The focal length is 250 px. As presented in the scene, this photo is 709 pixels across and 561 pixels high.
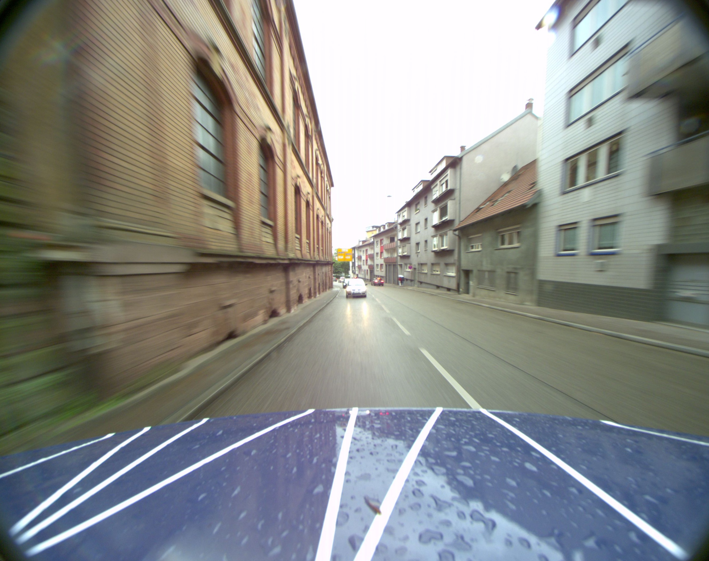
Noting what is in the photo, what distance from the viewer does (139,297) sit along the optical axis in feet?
10.9

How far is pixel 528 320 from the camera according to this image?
10.2 meters

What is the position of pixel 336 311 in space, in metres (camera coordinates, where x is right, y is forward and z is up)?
(-1.02, 12.81, -1.46)

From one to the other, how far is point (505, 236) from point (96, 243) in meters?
19.3

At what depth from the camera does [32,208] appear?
2.74 m

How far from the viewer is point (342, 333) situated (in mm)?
7825

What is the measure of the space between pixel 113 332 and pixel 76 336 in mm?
306

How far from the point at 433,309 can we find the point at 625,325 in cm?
692

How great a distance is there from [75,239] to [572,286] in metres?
14.1

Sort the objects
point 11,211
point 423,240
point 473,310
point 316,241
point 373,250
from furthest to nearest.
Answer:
point 373,250 > point 423,240 > point 316,241 > point 473,310 > point 11,211

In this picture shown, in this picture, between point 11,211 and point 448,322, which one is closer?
point 11,211

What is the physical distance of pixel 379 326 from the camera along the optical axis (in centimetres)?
881

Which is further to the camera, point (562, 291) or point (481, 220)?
point (481, 220)

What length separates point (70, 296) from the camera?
266cm

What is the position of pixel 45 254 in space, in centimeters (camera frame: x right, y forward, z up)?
(-337, 271, 31)

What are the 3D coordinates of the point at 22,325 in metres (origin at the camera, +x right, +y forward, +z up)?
(-3.41, 2.54, -0.43)

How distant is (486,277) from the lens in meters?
17.2

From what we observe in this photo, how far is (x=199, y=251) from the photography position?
4825 millimetres

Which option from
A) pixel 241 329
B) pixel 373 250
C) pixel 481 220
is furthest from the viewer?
pixel 373 250

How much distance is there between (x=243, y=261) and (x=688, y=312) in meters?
12.1

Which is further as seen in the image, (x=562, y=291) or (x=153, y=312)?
(x=562, y=291)

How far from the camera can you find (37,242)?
275cm

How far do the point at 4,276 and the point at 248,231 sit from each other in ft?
16.2
